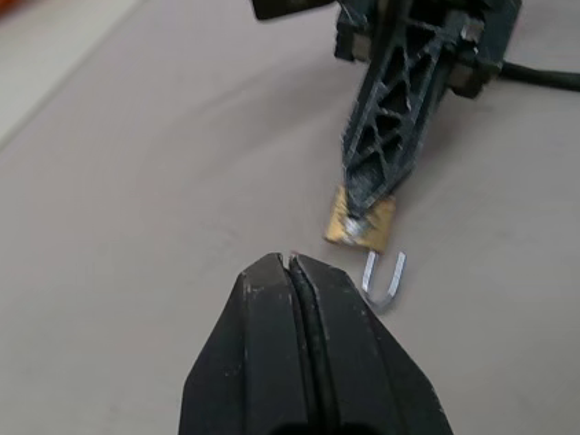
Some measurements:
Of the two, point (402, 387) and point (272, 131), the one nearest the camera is point (402, 387).
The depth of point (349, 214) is 217 mm.
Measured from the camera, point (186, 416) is 62 mm away.
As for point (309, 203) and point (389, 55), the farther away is point (309, 203).
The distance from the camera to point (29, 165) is 315 mm.
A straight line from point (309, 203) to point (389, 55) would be 70 mm long.
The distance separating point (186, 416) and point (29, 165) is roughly 296 mm.
